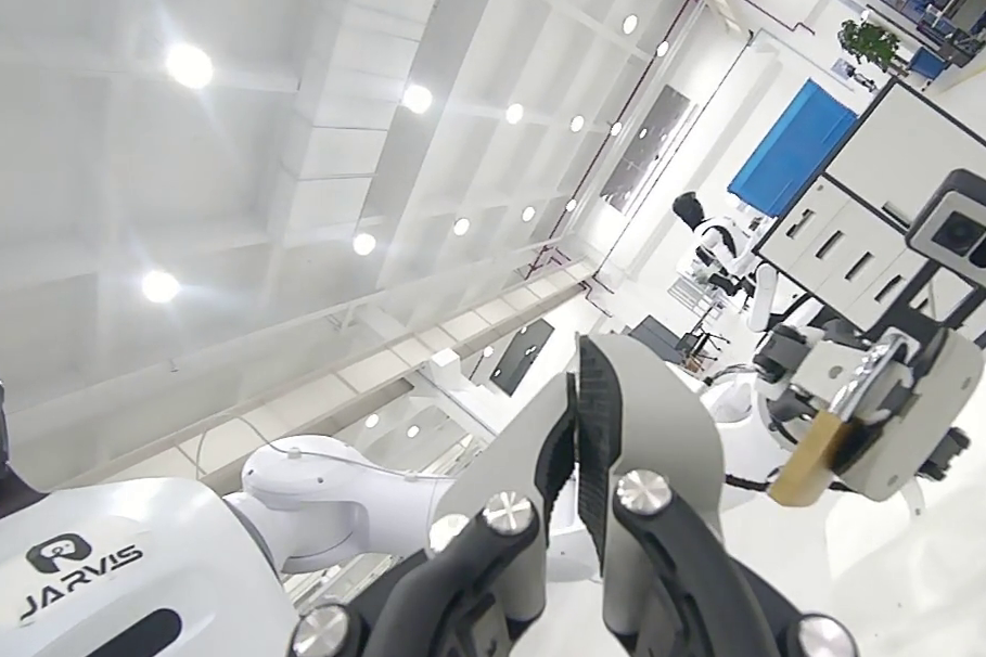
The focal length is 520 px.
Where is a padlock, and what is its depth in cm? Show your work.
Pixel: (810, 466)
Opposite edges: (787, 505), (900, 331)
Size in pixels = √((900 − 787)² + (505 − 331)²) = 207 px
Actual size ≈ 6.5 cm
Distance from the camera = focal length × actual size / size in pixels = 520 × 6.5 / 207 = 16.3 cm
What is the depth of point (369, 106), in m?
3.438
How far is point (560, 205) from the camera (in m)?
6.319
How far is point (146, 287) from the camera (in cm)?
311.1
